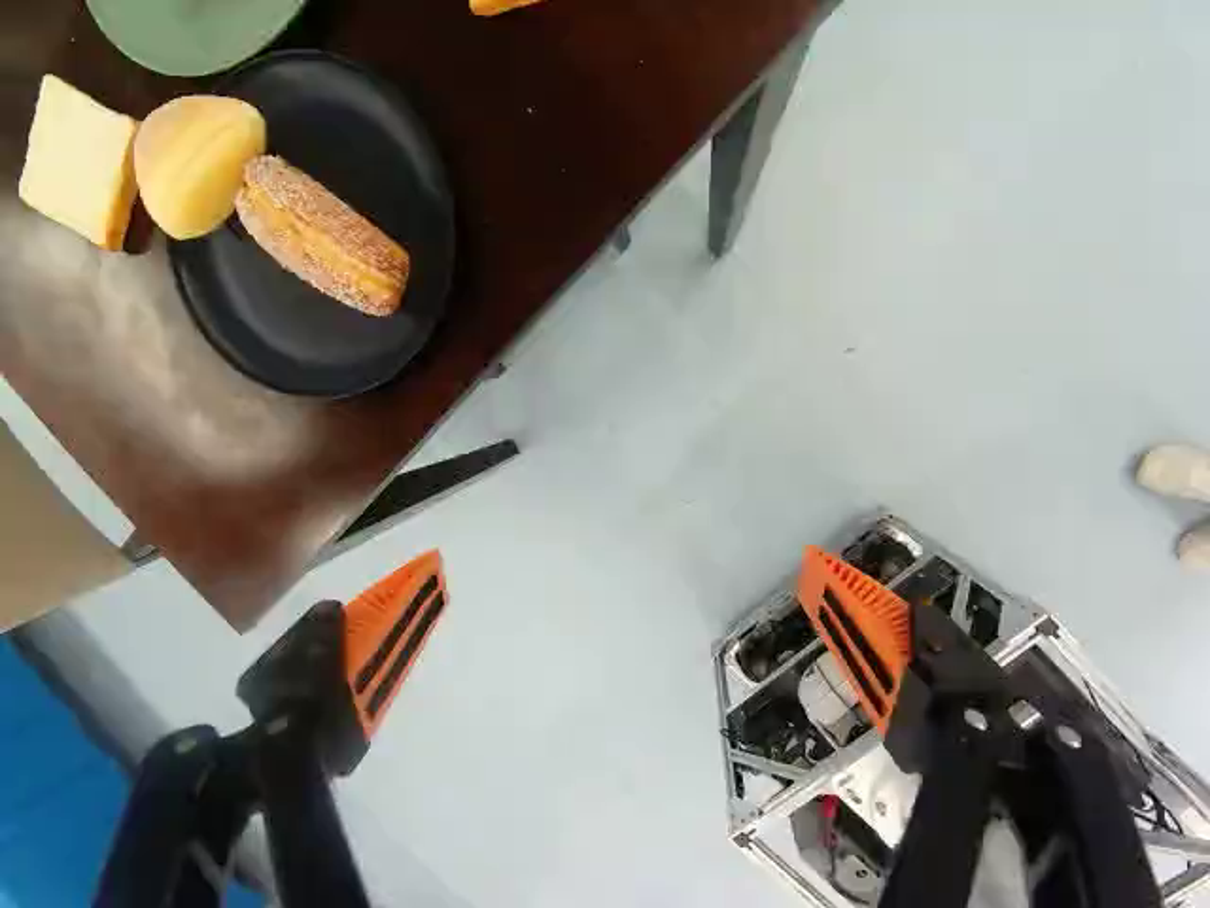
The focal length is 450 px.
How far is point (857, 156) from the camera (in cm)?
94.2
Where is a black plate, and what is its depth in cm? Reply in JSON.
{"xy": [413, 199], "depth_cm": 34.4}
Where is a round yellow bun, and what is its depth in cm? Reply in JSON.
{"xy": [195, 163], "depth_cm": 31.4}
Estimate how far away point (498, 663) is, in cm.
132.2
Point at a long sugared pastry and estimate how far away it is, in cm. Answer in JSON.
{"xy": [324, 239], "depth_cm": 31.0}
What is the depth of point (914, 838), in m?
0.083
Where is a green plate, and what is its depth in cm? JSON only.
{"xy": [188, 25], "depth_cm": 33.5}
